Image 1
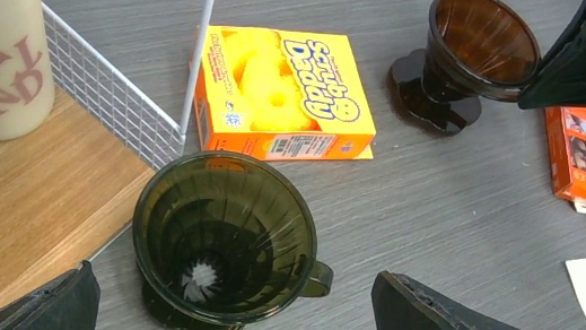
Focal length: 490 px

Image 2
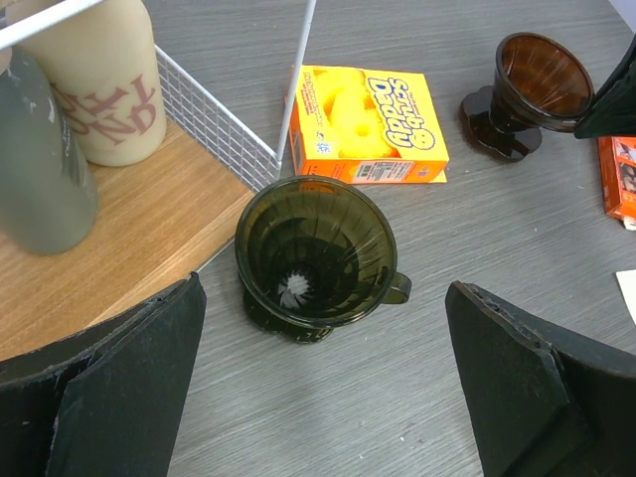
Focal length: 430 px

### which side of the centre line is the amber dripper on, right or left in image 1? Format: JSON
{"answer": "right"}

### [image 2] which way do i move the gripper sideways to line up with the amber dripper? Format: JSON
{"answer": "right"}

